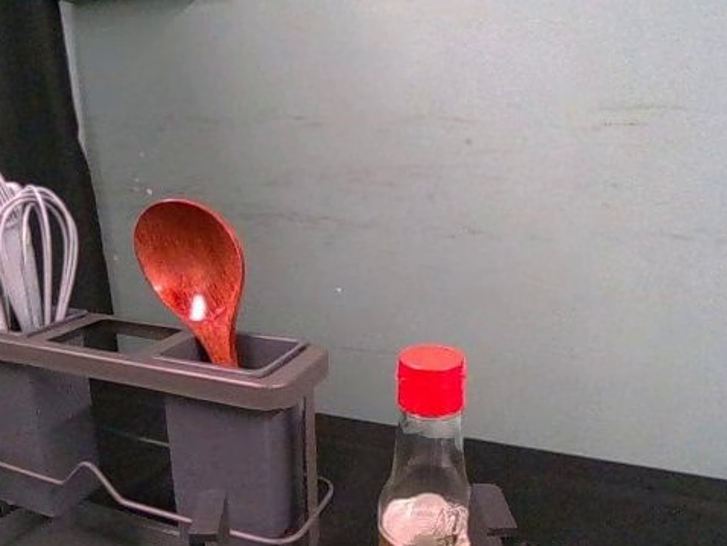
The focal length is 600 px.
(1) Let's figure out how wide the red cap is. Report lengths in mm. Digits only.
Solution: 27
